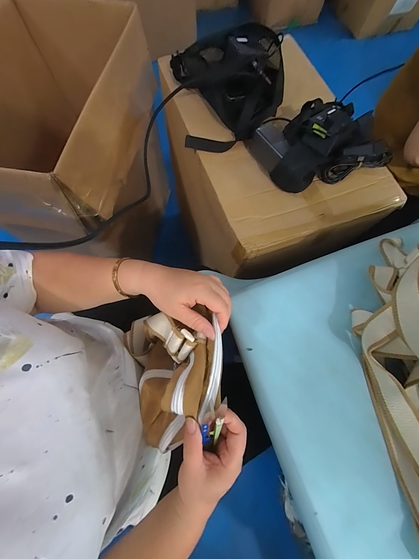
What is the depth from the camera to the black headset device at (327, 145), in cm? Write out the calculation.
Opposite edges: (252, 156), (372, 113)
Real size parallel to the image plane ≈ 27.7 cm
Size in pixels = √((372 − 252)² + (156 − 113)²) = 127 px
Focal length ≈ 220 px
Depth = focal length × real size ÷ size in pixels = 220 × 27.7 ÷ 127 = 48.0 cm
